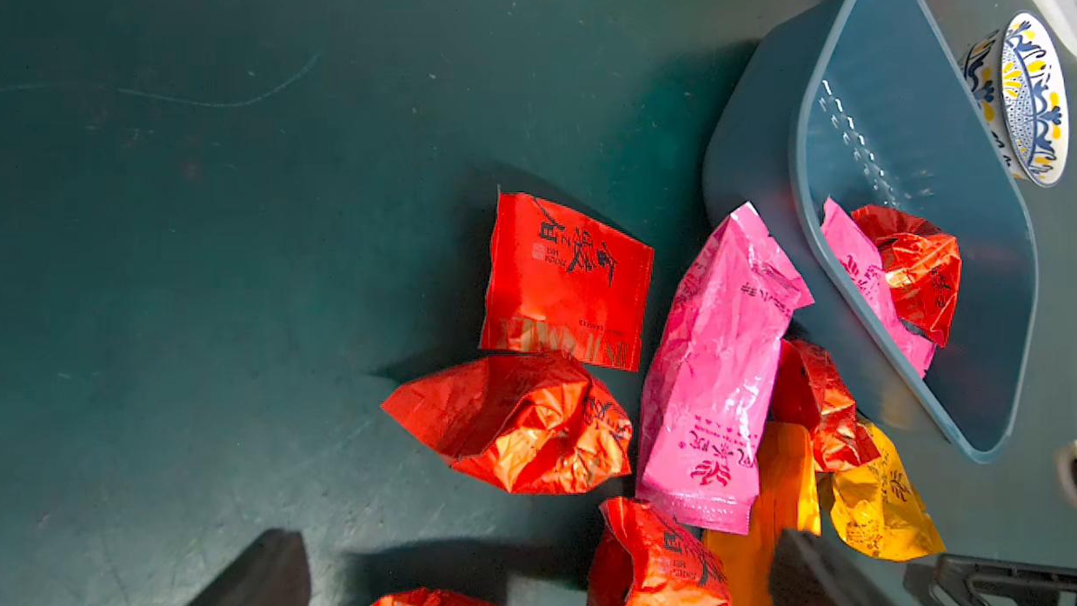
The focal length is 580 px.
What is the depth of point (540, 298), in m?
0.214
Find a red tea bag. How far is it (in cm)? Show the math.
Location: (525, 424)
Edge pixels: (401, 423), (631, 423)
Span in the image = 631 - 401 = 230 px
Real span ≈ 7.5 cm
Distance from the camera = focal length * real span / span in the image = 580 * 7.5 / 230 = 18.9 cm
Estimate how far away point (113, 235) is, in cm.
16.5
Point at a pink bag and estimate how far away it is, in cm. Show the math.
Location: (739, 294)
Edge pixels: (678, 520), (762, 222)
Span in the image = sqrt((762 - 678)^2 + (520 - 222)^2) = 310 px
Real span ≈ 11.6 cm
Distance from the camera = focal length * real span / span in the image = 580 * 11.6 / 310 = 21.7 cm
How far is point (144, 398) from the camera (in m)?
0.166
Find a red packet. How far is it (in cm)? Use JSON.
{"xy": [571, 272], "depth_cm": 22.7}
